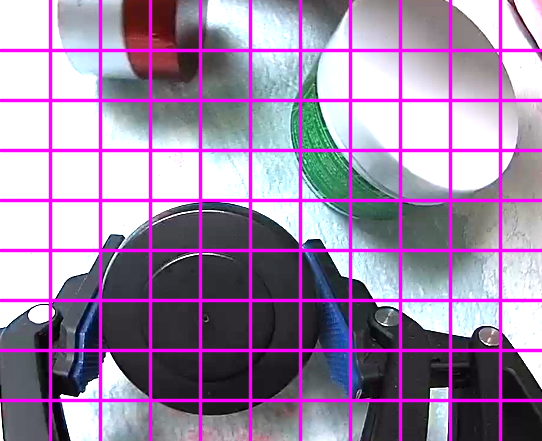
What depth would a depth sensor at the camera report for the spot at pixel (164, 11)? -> In camera coordinates, the spot at pixel (164, 11) has a depth of 9.0 cm.
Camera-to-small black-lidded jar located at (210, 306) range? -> Along the camera's viewing axis, the small black-lidded jar located at (210, 306) is 7.5 cm out.
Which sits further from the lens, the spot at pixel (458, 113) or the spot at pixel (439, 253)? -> Of the spot at pixel (439, 253) and the spot at pixel (458, 113), the camera is farther from the spot at pixel (439, 253).
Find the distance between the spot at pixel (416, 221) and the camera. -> The z-distance from the camera to the spot at pixel (416, 221) is 13.8 cm.
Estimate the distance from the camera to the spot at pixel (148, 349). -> The estimated depth of the spot at pixel (148, 349) from the camera is 7.4 cm.
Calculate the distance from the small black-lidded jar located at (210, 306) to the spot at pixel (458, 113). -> A string stretched from the small black-lidded jar located at (210, 306) to the spot at pixel (458, 113) would measure 8.2 cm.
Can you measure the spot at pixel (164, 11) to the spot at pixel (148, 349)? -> Straight-line distance, the spot at pixel (164, 11) to the spot at pixel (148, 349): 9.0 cm.
